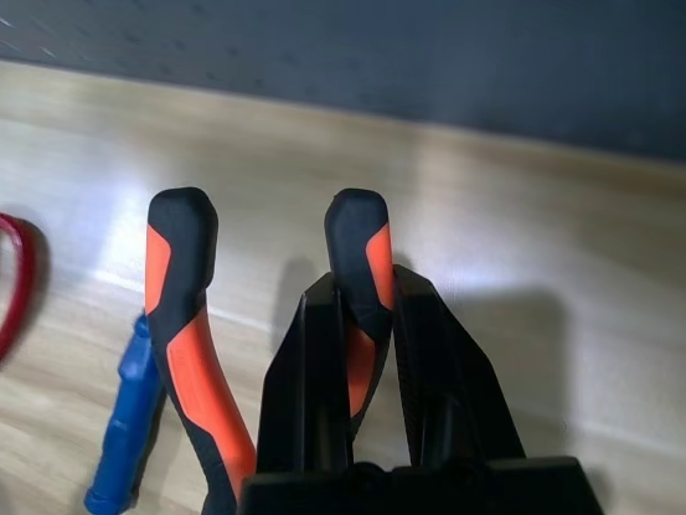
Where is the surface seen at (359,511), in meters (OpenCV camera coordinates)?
(0.002, 0.032, 0.060)

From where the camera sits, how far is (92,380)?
22.6 cm

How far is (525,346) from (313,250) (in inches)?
3.73

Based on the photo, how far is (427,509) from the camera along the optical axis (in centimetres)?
6.0

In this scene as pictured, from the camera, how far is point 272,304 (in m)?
0.21

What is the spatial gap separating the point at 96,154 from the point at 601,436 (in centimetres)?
25.6

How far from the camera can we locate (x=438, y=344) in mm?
97

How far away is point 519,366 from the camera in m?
0.19

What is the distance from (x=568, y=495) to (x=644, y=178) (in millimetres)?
165

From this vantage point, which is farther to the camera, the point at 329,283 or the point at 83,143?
the point at 83,143

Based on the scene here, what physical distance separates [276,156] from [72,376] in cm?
14.2

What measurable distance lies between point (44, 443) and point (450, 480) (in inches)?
9.07

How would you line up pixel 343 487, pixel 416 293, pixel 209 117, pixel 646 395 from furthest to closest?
1. pixel 209 117
2. pixel 646 395
3. pixel 416 293
4. pixel 343 487

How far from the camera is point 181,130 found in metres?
0.23

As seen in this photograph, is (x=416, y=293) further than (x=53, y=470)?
No

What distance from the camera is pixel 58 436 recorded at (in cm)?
22.4

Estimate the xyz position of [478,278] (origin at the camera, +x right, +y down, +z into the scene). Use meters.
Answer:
(0.054, 0.008, 0.196)

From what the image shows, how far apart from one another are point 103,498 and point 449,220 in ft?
0.59

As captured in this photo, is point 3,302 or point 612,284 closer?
point 612,284

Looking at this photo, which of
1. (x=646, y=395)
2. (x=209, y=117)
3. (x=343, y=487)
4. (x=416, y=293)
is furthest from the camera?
(x=209, y=117)

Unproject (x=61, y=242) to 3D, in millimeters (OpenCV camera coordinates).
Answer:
(-141, -7, 241)

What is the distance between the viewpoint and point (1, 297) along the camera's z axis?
0.24m

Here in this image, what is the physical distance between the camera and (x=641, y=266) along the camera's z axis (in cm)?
18.4
